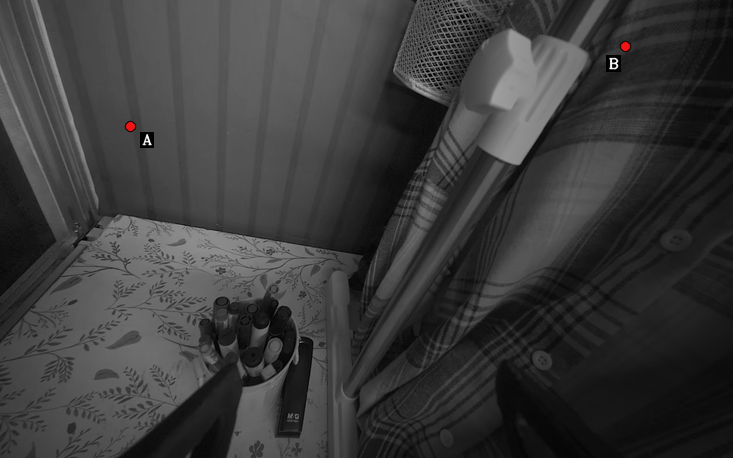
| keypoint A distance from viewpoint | 0.376 m |
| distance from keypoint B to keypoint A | 0.544 m |
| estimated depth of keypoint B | 0.140 m |
